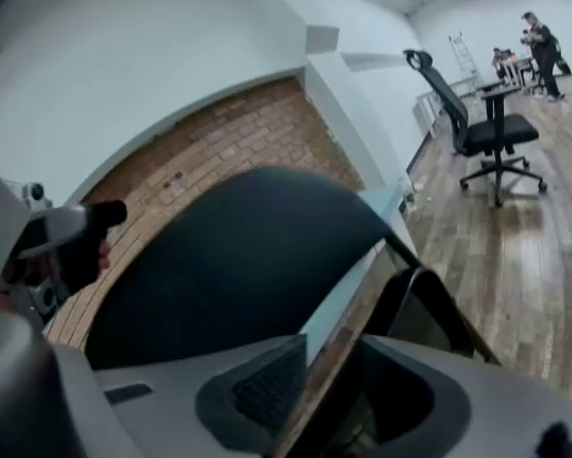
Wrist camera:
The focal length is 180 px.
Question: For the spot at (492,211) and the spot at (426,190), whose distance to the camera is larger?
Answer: The spot at (426,190)

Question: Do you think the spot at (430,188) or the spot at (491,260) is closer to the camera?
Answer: The spot at (491,260)

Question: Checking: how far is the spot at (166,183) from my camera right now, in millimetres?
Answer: 875 millimeters

